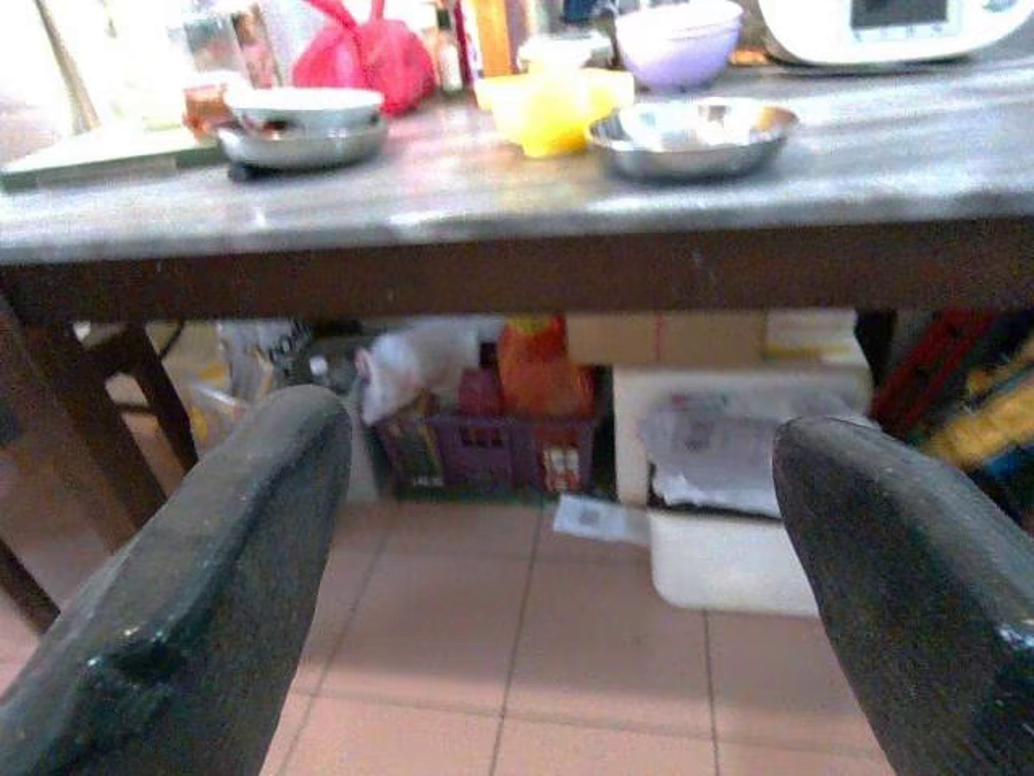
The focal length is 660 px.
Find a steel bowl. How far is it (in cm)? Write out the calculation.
Position in the image: (651, 149)
Edge pixels: (590, 143), (789, 135)
Apparent span = sqrt((789 - 590)^2 + (143 - 135)^2) = 199 px
Real span ≈ 13.4 cm
Distance = focal length * real span / apparent span = 660 * 13.4 / 199 = 44.4 cm
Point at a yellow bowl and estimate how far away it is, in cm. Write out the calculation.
Position in the image: (543, 112)
Edge pixels: (494, 121), (632, 100)
Apparent span = sqrt((632 - 494)^2 + (121 - 100)^2) = 140 px
Real span ≈ 11.5 cm
Distance = focal length * real span / apparent span = 660 * 11.5 / 140 = 54.2 cm
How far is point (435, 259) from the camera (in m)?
0.481
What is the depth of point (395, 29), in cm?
79.2
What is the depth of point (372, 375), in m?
1.129
